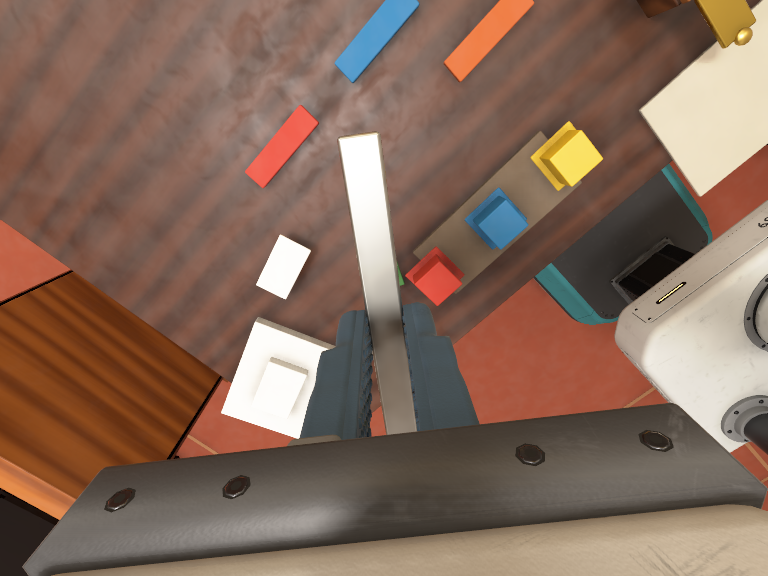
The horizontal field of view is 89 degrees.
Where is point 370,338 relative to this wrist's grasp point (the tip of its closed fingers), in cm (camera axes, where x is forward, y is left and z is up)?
(-0.4, 0.7, -0.4)

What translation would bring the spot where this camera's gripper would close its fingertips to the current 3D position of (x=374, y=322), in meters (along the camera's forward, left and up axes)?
(-0.004, 0.005, 0.003)

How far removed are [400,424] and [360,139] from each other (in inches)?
4.82

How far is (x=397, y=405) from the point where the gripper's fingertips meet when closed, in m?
0.038

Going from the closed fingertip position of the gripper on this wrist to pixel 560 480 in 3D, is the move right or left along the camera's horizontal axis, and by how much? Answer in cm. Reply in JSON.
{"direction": "right", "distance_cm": 2.6}

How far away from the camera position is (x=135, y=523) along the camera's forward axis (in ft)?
0.209

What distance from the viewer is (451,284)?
0.517m

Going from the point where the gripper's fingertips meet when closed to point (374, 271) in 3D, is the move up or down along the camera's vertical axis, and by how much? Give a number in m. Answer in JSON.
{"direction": "up", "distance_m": 0.023}

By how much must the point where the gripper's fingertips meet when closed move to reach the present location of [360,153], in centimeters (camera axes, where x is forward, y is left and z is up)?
(-2.9, 0.9, 6.3)

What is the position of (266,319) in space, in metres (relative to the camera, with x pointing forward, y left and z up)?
(0.586, 0.175, -0.047)

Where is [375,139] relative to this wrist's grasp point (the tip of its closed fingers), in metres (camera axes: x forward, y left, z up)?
(-0.030, 0.004, 0.067)

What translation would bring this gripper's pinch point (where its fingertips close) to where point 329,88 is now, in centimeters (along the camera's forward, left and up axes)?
(30.9, 6.7, 25.6)

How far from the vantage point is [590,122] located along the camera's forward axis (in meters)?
0.490

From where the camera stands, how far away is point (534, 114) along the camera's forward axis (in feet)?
1.593

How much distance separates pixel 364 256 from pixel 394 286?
17mm

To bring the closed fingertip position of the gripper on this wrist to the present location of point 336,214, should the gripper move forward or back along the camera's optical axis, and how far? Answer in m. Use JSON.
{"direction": "forward", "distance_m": 0.366}

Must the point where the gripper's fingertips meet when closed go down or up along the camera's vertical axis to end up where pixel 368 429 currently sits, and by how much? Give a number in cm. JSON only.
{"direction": "down", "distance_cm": 2.6}

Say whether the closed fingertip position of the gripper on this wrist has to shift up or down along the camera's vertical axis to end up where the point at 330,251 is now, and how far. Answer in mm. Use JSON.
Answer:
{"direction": "up", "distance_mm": 67}

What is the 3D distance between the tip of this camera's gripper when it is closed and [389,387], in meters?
0.028
